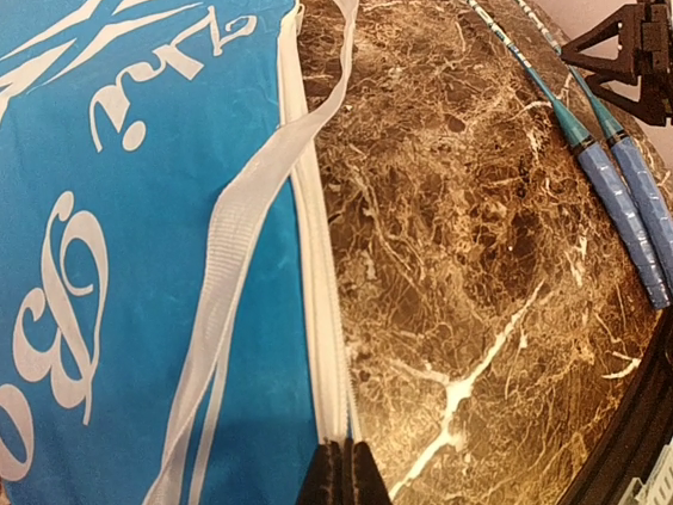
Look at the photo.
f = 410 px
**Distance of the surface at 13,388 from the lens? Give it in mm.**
133 millimeters

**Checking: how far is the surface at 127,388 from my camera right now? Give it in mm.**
149 millimeters

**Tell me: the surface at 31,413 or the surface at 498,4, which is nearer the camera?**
the surface at 31,413

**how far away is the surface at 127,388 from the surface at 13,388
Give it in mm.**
56 millimeters

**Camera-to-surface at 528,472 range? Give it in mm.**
202 millimeters

